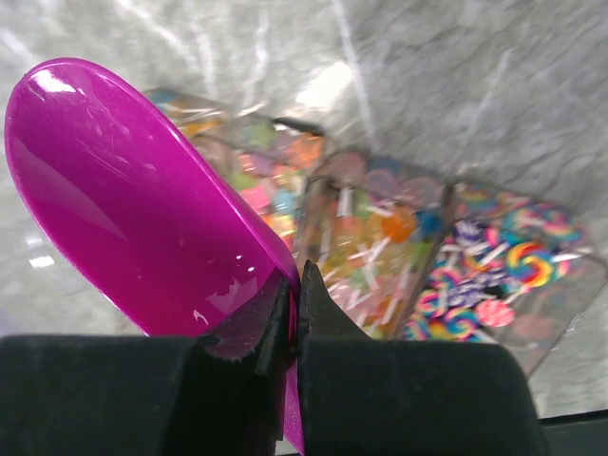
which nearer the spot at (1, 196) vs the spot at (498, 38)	spot at (498, 38)
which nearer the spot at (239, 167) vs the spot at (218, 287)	spot at (218, 287)
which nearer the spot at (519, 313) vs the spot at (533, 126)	spot at (533, 126)
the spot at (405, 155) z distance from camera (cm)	24.4
